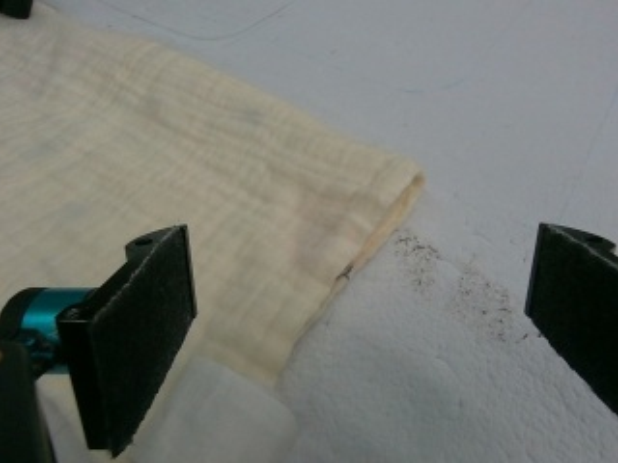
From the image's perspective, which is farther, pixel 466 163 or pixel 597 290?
pixel 466 163

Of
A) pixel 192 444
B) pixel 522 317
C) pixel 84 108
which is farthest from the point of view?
pixel 84 108

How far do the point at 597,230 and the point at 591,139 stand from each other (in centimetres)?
5.8

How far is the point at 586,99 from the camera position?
0.22 metres

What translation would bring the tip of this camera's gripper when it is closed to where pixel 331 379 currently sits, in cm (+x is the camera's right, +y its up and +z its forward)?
(-0.4, -4.0, 2.0)

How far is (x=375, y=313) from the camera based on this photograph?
146 mm

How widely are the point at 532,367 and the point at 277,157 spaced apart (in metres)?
0.13

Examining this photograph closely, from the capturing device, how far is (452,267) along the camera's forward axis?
156 millimetres

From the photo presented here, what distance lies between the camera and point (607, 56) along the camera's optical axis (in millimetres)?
241

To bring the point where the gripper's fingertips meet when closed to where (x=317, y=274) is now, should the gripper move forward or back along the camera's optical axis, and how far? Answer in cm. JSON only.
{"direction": "forward", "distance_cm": 4.3}

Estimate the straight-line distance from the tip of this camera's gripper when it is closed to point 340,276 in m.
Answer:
0.04

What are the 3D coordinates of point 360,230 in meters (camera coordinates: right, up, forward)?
(0.020, 0.000, 0.164)

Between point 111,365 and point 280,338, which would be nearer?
point 111,365

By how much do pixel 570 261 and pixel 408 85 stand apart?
0.17 m

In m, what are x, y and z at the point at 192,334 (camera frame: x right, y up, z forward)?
(-0.039, -0.035, 0.143)

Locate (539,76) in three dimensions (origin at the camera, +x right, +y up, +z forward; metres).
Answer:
(0.129, 0.087, 0.230)

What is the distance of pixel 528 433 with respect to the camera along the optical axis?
0.399 ft

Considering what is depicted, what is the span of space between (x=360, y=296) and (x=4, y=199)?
0.514ft

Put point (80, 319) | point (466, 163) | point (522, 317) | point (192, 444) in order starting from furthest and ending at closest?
point (466, 163)
point (522, 317)
point (192, 444)
point (80, 319)

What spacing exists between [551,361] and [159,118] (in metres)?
0.19

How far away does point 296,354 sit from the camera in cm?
13.8

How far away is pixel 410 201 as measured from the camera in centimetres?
17.4

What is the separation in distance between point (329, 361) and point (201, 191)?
0.09m

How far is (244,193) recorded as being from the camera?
0.592ft

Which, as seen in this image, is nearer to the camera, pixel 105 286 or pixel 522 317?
pixel 105 286

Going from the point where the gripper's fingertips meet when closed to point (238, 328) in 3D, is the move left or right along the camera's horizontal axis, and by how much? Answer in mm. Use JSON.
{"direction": "left", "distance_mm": 35}

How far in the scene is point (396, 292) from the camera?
0.15m
